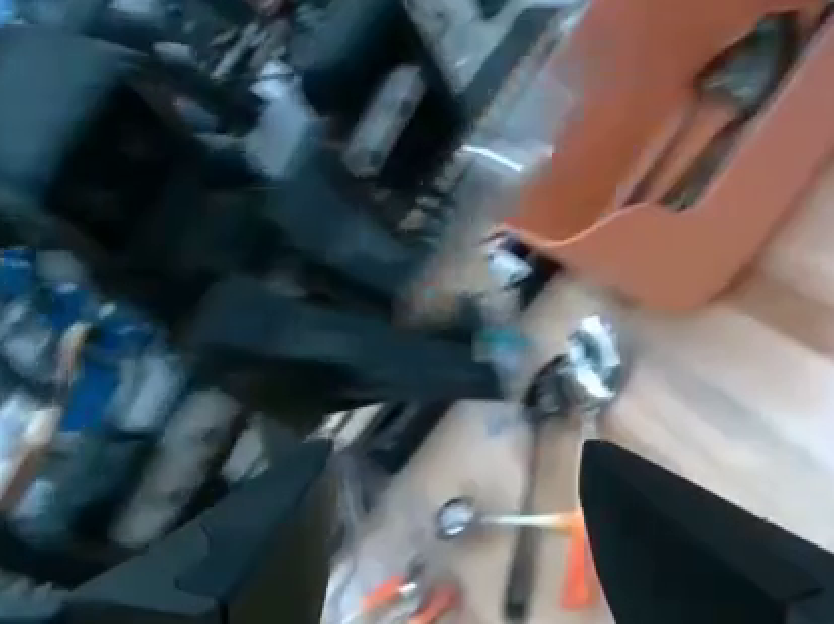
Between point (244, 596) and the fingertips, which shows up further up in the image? The fingertips are further up in the image.
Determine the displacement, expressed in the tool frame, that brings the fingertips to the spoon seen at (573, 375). Move the gripper 11.8 centimeters to the right, 12.8 centimeters down and 35.8 centimeters forward.
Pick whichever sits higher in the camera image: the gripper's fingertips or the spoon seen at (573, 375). In the camera image, the spoon seen at (573, 375) appears higher than the gripper's fingertips.
